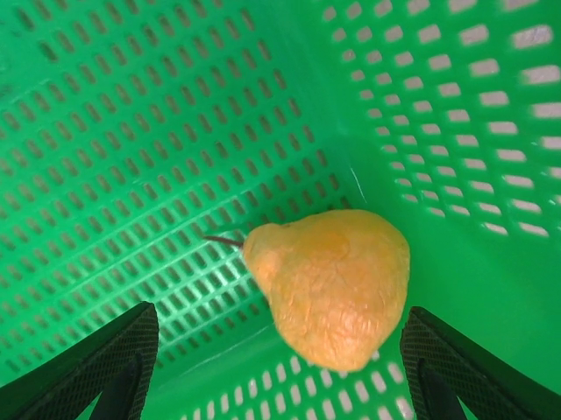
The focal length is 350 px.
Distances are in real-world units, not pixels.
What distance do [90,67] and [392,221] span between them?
0.129 meters

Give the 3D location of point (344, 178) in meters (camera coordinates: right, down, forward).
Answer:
(0.028, -0.013, 0.145)

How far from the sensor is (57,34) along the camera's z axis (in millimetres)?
118

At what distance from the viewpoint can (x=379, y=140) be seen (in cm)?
12.6

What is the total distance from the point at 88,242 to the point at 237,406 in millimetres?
95

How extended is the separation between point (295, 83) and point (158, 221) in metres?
0.078

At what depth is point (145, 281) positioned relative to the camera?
0.490ft

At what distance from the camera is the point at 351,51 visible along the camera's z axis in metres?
0.111

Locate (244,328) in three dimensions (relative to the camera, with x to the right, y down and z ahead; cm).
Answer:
(-1.6, 5.7, 16.2)

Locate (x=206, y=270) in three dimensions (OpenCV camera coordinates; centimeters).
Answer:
(-3.1, 2.8, 15.1)

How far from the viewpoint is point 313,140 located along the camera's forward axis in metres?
0.139

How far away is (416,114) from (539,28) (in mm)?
42

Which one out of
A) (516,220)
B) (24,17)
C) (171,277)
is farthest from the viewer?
(171,277)

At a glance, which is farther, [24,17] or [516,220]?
[24,17]

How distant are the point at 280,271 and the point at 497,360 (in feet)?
0.212

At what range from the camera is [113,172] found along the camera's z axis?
5.27 inches

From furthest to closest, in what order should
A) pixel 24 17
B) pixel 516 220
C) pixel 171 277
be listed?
pixel 171 277, pixel 24 17, pixel 516 220

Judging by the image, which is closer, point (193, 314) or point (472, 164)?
point (472, 164)

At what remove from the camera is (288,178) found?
0.142 meters

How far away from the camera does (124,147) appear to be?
13.2cm

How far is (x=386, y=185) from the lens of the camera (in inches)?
5.44

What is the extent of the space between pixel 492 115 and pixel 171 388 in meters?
0.173

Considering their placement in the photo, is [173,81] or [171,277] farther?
[171,277]
